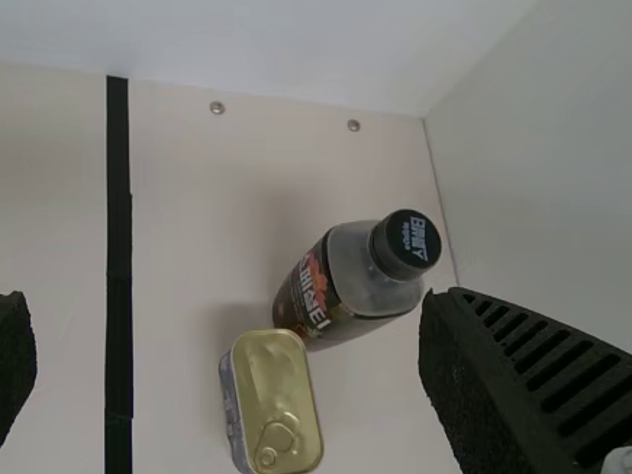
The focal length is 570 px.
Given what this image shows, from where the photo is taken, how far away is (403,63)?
537 millimetres

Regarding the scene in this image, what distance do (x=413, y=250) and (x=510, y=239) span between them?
198mm

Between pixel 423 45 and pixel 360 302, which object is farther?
pixel 423 45

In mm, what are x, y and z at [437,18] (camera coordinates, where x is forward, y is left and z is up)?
(491, -99, 180)

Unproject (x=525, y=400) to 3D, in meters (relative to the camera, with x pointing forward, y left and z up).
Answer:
(0.081, -0.029, -0.023)

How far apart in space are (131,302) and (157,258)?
0.137 feet

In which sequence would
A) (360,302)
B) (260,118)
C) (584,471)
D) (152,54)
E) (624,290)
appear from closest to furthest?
(584,471), (360,302), (624,290), (152,54), (260,118)

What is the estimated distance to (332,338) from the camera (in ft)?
1.309

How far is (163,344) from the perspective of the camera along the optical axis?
41.4 centimetres

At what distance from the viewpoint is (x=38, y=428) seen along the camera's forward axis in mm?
358

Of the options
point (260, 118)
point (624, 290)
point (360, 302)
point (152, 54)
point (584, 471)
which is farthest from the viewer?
point (260, 118)

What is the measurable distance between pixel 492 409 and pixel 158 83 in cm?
48.4

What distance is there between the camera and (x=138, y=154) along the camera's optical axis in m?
0.471

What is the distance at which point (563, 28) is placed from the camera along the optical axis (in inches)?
18.12

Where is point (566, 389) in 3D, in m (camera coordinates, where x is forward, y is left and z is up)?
(0.083, -0.036, -0.022)

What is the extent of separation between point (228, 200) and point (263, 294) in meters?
0.088

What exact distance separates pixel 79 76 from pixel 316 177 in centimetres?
22.6

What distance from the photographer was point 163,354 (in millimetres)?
411

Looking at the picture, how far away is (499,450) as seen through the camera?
0.262 feet

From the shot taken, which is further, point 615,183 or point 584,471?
point 615,183

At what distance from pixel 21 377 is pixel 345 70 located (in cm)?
47.2

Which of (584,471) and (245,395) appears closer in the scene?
(584,471)

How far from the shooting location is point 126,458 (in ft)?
1.220
